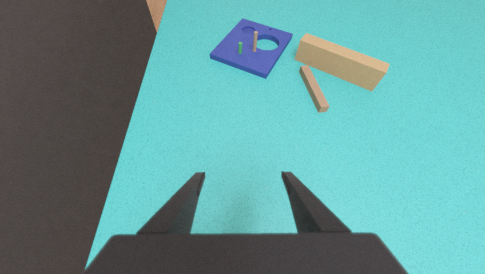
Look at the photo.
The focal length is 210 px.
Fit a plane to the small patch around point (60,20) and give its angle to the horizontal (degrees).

90 degrees

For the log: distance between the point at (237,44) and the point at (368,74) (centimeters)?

25.0 centimeters

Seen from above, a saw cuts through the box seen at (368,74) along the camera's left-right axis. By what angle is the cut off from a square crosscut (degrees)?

60 degrees

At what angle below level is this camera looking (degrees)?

58 degrees

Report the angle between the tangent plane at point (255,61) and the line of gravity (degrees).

90 degrees

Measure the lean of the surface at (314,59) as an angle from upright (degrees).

0 degrees

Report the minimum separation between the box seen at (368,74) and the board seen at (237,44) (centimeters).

2.9 centimeters

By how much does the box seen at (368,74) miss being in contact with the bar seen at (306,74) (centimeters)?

1.7 centimeters

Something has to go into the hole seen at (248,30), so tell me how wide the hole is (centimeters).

2.9 centimeters

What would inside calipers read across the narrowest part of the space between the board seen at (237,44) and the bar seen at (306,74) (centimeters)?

4.8 centimeters

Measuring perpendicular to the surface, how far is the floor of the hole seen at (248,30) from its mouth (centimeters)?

0.4 centimeters

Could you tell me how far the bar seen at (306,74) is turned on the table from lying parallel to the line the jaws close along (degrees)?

80 degrees

